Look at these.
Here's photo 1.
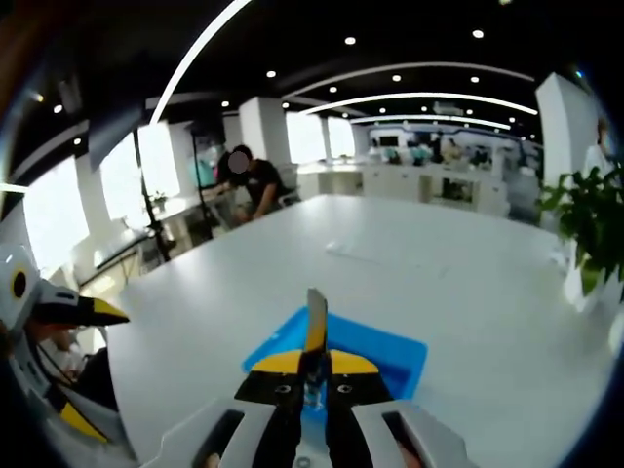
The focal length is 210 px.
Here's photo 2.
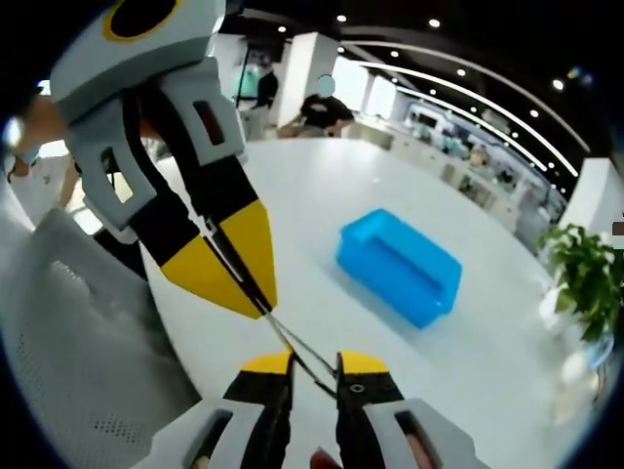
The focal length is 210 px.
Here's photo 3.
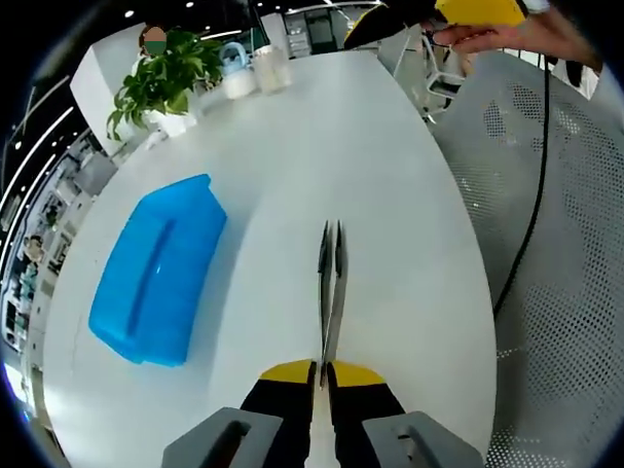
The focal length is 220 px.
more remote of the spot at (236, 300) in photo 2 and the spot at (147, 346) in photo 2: the spot at (147, 346) in photo 2
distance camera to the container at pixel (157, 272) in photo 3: 0.20 m
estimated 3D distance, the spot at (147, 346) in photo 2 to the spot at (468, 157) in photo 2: 4.92 m
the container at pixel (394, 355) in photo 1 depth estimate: 0.21 m
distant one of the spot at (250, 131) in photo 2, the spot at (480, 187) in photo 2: the spot at (480, 187) in photo 2
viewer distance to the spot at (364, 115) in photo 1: 4.30 m
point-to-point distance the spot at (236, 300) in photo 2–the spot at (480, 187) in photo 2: 4.27 m
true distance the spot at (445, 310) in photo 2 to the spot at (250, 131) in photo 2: 2.20 m
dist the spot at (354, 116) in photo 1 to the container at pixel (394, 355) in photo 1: 5.53 m
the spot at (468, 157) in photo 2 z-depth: 3.11 m
